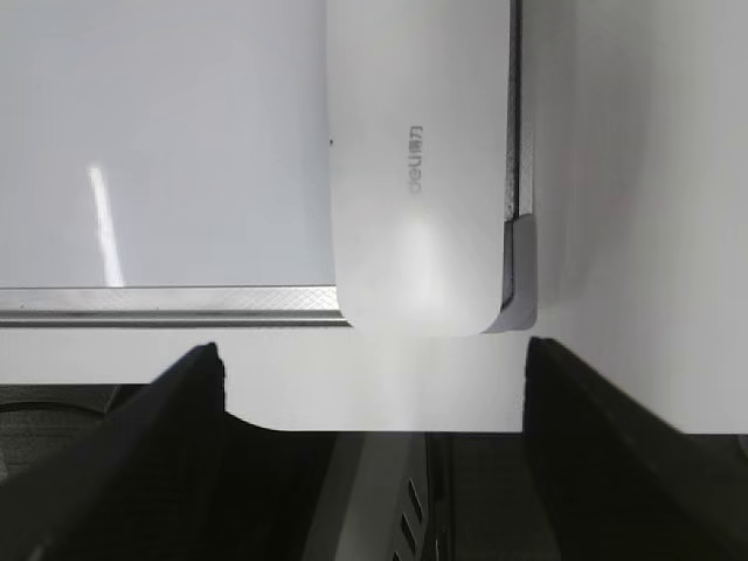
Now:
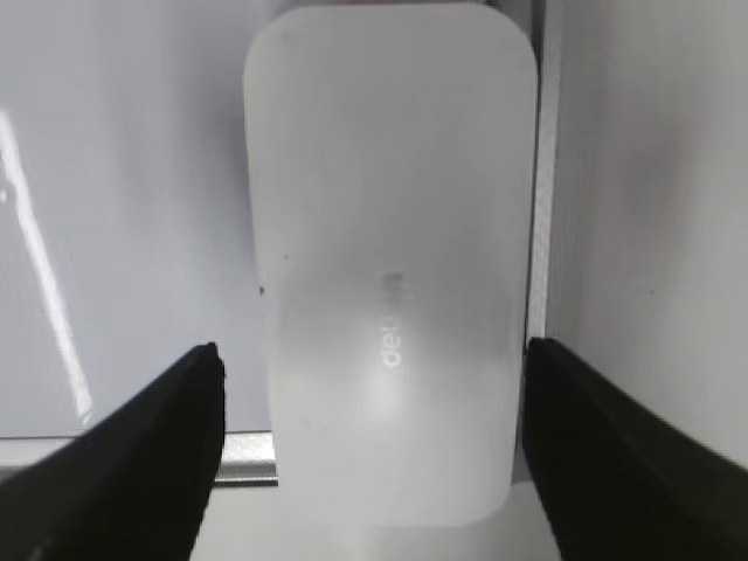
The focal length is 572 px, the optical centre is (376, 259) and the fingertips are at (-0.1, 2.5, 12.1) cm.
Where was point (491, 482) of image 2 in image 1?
[485, 299]
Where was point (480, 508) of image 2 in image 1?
[478, 322]
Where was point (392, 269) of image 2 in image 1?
[416, 123]
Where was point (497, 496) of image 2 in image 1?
[490, 313]
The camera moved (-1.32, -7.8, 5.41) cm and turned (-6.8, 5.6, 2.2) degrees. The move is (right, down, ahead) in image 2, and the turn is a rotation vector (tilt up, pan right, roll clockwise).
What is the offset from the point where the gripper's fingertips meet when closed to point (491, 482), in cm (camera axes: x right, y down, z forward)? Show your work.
Match in image 1: (485, 299)
Lens distortion: small
With the camera's turn undone = (485, 299) rotated by (6.8, -5.6, -2.2) degrees = (428, 228)
Parallax in y = 228 − 482 = -254 px
Pixels from centre = 228 − 259 = -31 px
Depth = (focal length × move down − pixels from centre × move ahead) ÷ parallax = (572 × (-7.8) − (-31) × 5.41) ÷ (-254) = (-4461.6 − (-167.71)) ÷ (-254) = -4293.89 ÷ (-254) = 16.9 cm
Right of the camera = (x − centre x) × depth ÷ focal length = (491 − 376) × 16.9 ÷ 572 = 3.4 cm
Down from the camera = (y − centre y) × depth ÷ focal length = (482 − 259) × 16.9 ÷ 572 = 6.6 cm
From the fingertips = (right, down, depth) − fingertips = (3.4, 6.6, 16.9) − (-0.1, 2.5, 12.1) = (3.5, 4.1, 4.8) cm
If I closed now, would that point be between the fingertips? no
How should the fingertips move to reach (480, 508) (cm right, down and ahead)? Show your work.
Match in image 1: (478, 322)
Lens distortion: small
With the camera's turn undone = (478, 322) rotated by (6.8, -5.6, -2.2) degrees = (422, 251)
Parallax in y = 251 − 508 = -257 px
Pixels from centre = 251 − 259 = -8 px
Depth = (focal length × move down − pixels from centre × move ahead) ÷ parallax = (572 × (-7.8) − (-8) × 5.41) ÷ (-257) = (-4461.6 − (-43.28)) ÷ (-257) = -4418.32 ÷ (-257) = 17.2 cm
Right of the camera = (x − centre x) × depth ÷ focal length = (480 − 376) × 17.2 ÷ 572 = 3.1 cm
Down from the camera = (y − centre y) × depth ÷ focal length = (508 − 259) × 17.2 ÷ 572 = 7.5 cm
From the fingertips = (right, down, depth) − fingertips = (3.1, 7.5, 17.2) − (-0.1, 2.5, 12.1) = (3.2, 5.0, 5.1) cm
If I closed now, would that point be between the fingertips? no
